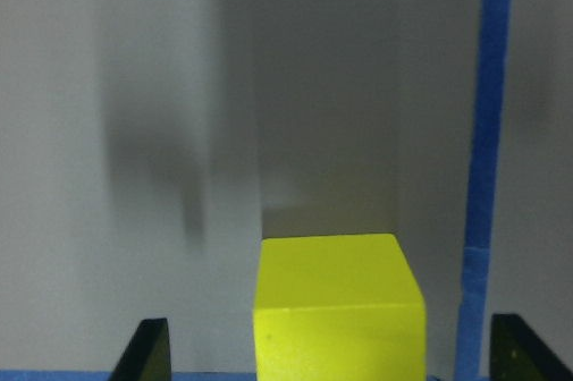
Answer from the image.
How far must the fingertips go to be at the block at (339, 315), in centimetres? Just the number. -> 1.3
